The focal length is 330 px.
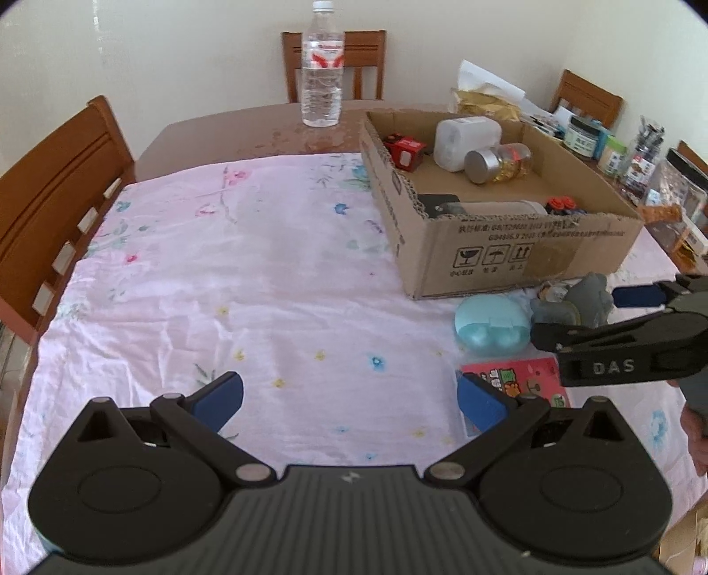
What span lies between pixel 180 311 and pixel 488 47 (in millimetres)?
1531

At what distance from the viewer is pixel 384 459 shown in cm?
17.1

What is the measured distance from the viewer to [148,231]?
0.299 meters

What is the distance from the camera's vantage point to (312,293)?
248 mm

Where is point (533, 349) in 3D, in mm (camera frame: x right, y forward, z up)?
(136, 216, -39)

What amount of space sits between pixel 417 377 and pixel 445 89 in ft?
4.615

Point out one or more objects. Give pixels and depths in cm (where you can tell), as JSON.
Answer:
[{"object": "water bottle", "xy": [322, 67]}, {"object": "red card", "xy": [518, 376], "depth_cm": 19.4}, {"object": "box", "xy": [472, 254], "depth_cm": 21.7}]

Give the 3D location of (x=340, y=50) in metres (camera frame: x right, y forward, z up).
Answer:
(-0.016, 0.399, 0.377)

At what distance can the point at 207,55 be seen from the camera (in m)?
0.895

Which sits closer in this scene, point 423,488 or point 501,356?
point 423,488

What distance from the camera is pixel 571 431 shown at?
6.5cm

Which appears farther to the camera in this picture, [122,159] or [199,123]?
[199,123]

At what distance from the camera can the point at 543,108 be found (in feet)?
4.166

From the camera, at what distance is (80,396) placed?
6.91 inches

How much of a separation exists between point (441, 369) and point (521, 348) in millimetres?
60

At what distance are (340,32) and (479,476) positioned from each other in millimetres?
552

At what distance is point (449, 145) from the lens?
345 mm

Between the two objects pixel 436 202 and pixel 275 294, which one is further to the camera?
pixel 436 202
